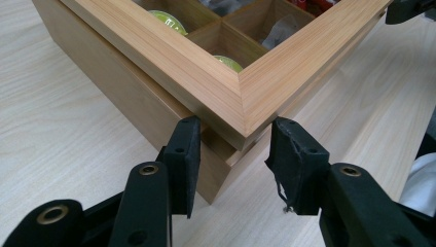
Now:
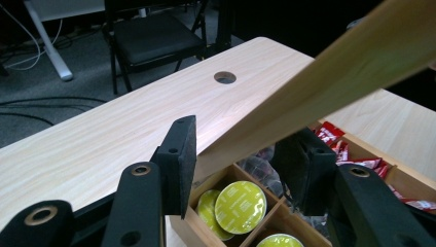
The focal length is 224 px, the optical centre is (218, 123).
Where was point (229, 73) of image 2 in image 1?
out of view
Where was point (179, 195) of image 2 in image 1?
on the gripper
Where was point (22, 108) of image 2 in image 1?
out of view
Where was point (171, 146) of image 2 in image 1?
on the gripper
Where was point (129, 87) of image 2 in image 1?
out of view
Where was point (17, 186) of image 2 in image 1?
out of view
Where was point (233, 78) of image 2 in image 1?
out of view
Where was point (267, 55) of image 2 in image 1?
out of view
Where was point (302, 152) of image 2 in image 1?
on the gripper
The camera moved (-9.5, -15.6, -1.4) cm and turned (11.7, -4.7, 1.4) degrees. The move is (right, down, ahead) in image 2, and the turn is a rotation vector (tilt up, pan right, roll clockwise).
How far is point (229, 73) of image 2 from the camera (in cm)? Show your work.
Same point in image 1: out of view, so can't triangulate
Depth by eye: about 51.1 cm
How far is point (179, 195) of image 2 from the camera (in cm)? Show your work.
Same point in image 1: it moves with the camera, so can't triangulate
Depth by eye: about 7.9 cm
